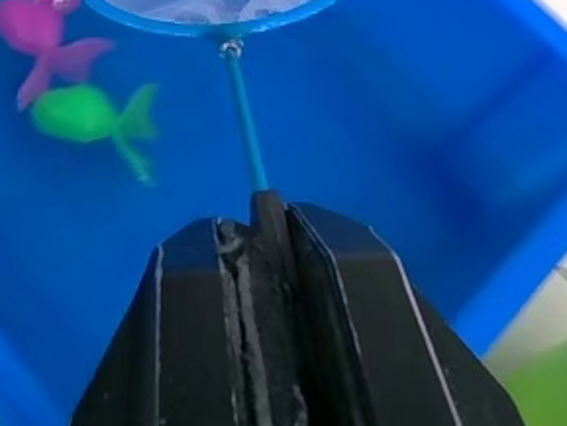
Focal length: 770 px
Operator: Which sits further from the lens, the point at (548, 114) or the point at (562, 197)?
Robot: The point at (548, 114) is farther.
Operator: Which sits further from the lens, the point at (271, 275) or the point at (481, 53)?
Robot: The point at (481, 53) is farther.
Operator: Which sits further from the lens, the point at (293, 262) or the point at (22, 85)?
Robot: The point at (22, 85) is farther.
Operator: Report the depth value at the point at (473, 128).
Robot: The depth is 27.3 cm.
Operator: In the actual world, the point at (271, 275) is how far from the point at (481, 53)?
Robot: Around 20.5 cm, point to point.
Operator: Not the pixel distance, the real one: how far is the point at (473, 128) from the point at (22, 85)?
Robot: Approximately 15.3 cm.
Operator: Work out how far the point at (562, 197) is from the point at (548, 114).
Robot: Best guess: 4.7 cm.
